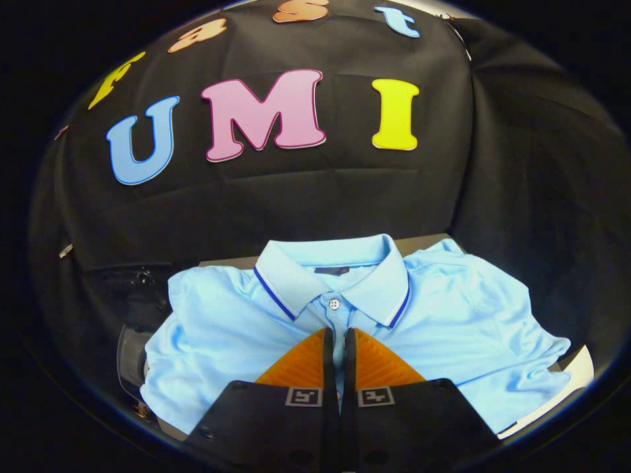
1. Find the distance between pixel (526, 254) and the camera. Report lengths in inches.
19.1
2. How much extra depth does pixel (505, 166) have over pixel (302, 369)? Report lengths in inches.
16.1
3. Between pixel (323, 162) and pixel (344, 219), which is at greater depth?
pixel (344, 219)
4. If I'm looking through this camera, how far away is the black cloth wall @ (312, 203)? Report lengths in inches.
27.1
5. Could you tell me how far apart the black cloth wall @ (312, 203) and pixel (302, 369) really are? Report lengths in inches.
24.9
6. How long would a straight line from pixel (497, 191) to pixel (505, 166) be? Report lengths in inches.
4.6
